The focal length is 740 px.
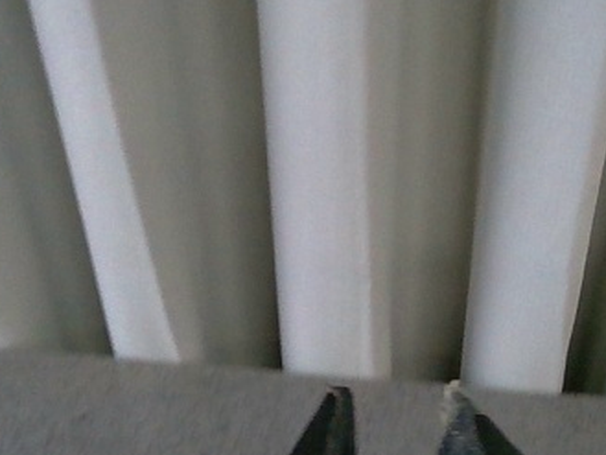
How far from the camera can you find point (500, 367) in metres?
0.499

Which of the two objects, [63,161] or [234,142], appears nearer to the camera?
[234,142]

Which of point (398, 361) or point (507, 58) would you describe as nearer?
point (507, 58)

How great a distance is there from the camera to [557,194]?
1.359ft

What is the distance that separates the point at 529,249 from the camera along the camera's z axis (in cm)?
43.8

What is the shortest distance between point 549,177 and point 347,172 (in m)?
0.114

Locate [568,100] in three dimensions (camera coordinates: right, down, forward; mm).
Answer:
(140, -67, 384)

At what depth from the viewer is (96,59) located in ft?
1.308

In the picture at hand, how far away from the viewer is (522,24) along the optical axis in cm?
37.6

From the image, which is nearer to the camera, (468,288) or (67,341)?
(468,288)

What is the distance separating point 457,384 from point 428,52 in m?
0.244

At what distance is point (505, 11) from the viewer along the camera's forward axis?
1.244 feet

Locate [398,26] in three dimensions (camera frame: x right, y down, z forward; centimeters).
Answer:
(5.1, -10.6, 39.0)

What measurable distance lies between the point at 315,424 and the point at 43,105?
17.40 inches

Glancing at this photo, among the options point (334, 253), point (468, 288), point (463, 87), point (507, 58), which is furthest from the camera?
point (468, 288)

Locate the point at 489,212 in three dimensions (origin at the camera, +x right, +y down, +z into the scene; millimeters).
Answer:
(112, -9, 440)

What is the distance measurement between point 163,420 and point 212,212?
0.143 metres

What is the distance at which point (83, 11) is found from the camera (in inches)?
15.12

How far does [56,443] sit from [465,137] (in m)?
0.324

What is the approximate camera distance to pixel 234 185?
1.601 ft

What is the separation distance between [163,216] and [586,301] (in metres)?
0.293

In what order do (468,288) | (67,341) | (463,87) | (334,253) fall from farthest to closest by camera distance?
1. (67,341)
2. (468,288)
3. (334,253)
4. (463,87)

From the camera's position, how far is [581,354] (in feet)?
1.721
